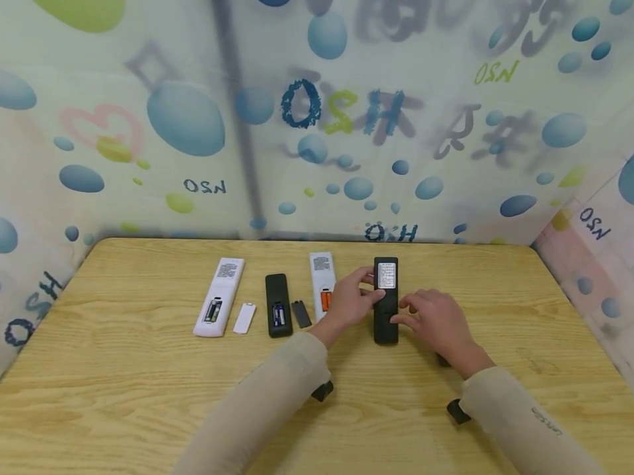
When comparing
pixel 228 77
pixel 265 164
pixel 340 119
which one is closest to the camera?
pixel 228 77

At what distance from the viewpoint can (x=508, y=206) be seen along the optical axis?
610 mm

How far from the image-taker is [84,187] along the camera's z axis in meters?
0.613

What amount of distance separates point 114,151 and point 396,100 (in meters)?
0.488

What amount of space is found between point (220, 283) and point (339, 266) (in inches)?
9.31

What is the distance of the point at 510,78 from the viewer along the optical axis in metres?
0.474

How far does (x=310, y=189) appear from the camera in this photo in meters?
0.639

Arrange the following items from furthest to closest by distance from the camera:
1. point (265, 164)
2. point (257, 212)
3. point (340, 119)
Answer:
point (257, 212), point (265, 164), point (340, 119)

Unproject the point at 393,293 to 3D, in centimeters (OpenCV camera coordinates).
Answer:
(13.5, 11.1, 54.7)

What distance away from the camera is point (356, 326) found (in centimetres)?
56.4

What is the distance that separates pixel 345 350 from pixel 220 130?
456 mm

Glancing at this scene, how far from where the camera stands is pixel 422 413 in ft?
1.520

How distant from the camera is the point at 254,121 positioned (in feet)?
1.669

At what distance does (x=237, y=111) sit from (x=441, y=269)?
527mm

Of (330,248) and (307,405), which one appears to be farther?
(330,248)

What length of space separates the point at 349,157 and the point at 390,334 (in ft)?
1.194

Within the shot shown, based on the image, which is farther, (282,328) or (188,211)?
(188,211)

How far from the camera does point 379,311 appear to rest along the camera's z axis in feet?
1.777

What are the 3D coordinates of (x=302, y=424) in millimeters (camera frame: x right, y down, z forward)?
(-20, 300, 454)

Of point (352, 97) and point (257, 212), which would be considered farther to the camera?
point (257, 212)

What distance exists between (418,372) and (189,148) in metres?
0.568

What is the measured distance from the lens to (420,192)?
0.634 m

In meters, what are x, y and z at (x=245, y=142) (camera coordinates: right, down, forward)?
(-0.120, -0.178, 0.535)
